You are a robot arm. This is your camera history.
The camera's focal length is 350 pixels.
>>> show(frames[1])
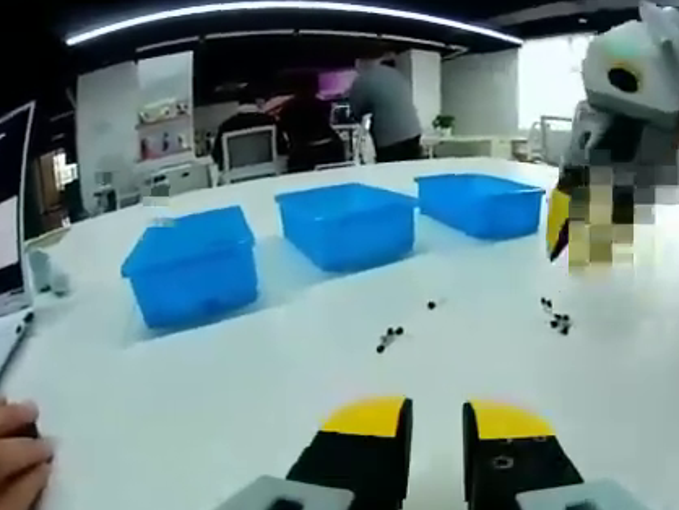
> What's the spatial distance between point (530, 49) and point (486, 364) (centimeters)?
~528.0 centimeters.
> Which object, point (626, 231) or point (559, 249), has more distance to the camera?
Point (559, 249).
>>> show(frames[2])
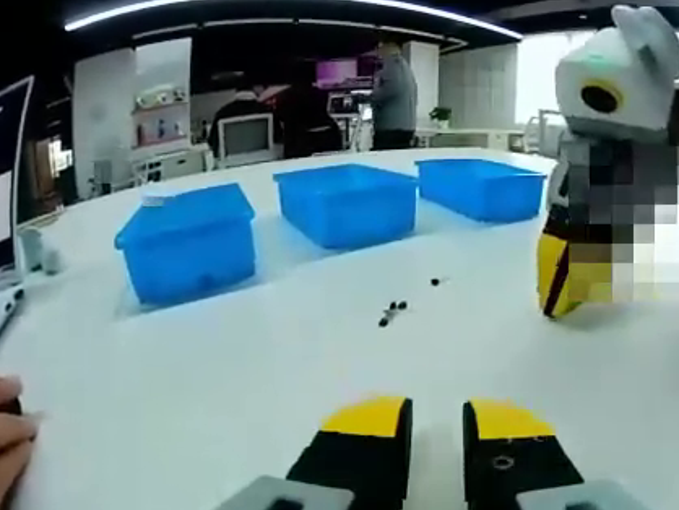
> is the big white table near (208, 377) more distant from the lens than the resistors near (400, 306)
No.
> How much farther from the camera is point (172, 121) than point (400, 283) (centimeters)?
~310.3 centimeters.
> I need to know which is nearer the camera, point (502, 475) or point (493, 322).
Point (502, 475).
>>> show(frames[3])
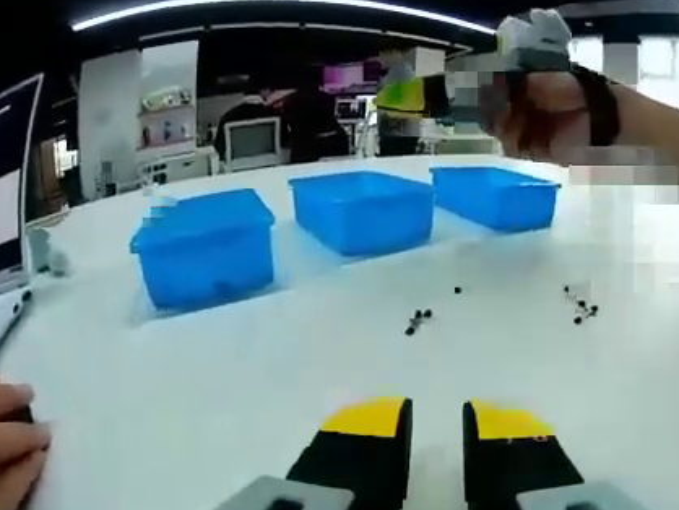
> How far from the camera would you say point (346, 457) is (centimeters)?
~7.9 centimeters.
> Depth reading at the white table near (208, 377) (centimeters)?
~17.2 centimeters.
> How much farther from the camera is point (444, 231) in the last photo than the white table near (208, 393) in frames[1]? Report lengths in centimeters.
19.0 centimeters.
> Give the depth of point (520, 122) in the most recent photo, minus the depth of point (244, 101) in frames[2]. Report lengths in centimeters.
-220.8 centimeters.
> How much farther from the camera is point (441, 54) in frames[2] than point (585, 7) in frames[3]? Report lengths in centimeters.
231.0 centimeters.
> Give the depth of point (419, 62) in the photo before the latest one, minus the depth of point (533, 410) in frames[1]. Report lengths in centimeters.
452.6 centimeters.
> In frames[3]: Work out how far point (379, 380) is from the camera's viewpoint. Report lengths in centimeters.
~16.3 centimeters.
